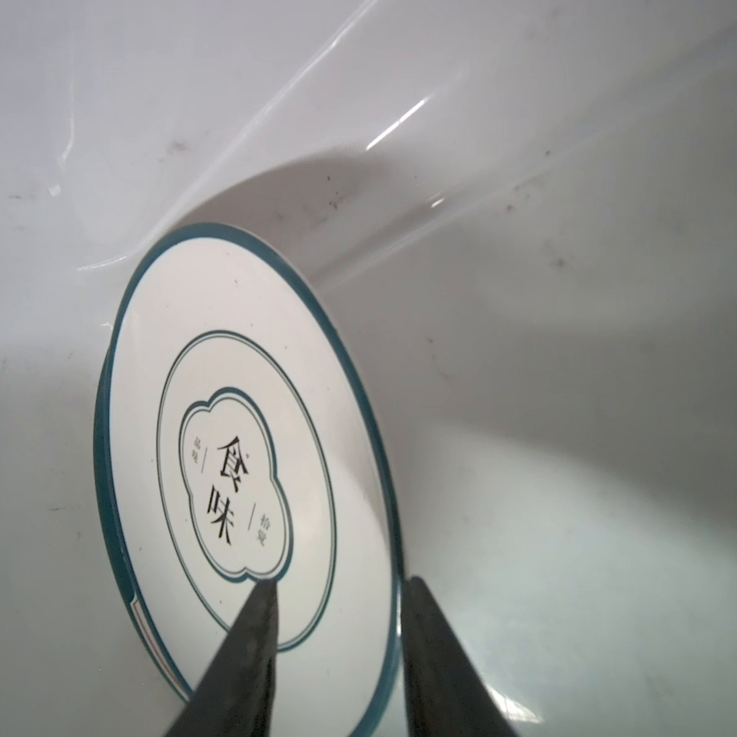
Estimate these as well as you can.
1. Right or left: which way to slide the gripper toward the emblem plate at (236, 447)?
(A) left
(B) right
(A)
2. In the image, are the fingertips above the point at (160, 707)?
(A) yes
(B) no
(A)
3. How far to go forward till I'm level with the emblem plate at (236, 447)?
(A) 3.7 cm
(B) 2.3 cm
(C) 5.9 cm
(C)
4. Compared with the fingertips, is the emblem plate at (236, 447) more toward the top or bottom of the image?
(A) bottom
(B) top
(B)
